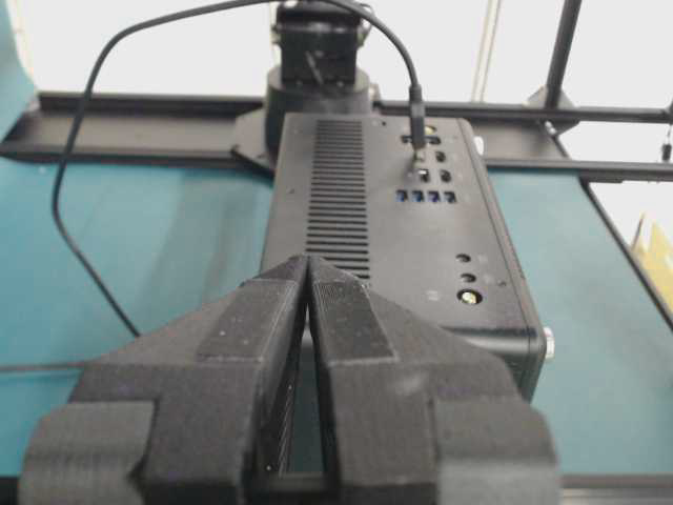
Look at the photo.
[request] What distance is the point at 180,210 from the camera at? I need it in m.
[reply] About 0.699 m.
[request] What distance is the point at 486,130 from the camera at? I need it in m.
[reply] About 0.886 m.
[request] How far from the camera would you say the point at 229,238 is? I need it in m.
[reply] About 0.661 m.
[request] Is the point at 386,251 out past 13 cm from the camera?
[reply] Yes.
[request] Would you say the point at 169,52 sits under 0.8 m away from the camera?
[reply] No.
